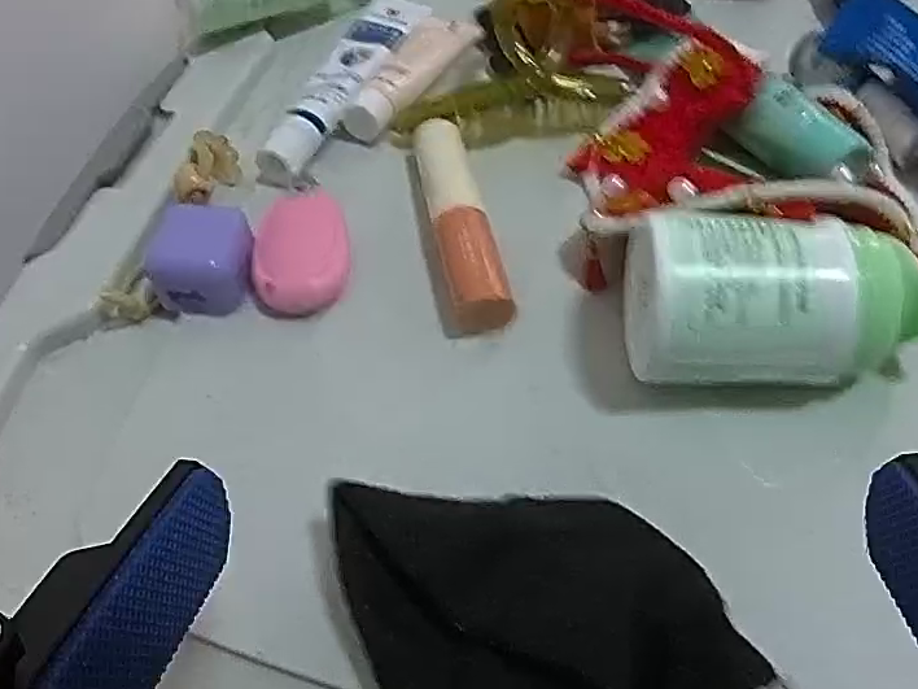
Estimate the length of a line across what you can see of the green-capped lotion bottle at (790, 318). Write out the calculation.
True span ≈ 4.6 cm
Edges: (788, 389), (793, 220)
Span in the image = √((793 - 788)² + (389 - 220)²) = 169 px
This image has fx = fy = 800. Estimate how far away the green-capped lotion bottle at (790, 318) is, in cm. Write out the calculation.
Distance from the camera = focal length · true span / span in the image = 800 · 4.6 / 169 = 21.8 cm
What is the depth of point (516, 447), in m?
0.22
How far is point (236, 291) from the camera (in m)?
0.24
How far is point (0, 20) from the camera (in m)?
0.45
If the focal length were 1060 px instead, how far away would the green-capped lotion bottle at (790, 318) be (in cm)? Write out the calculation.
Distance from the camera = focal length · true span / span in the image = 1060 · 4.6 / 169 = 28.9 cm
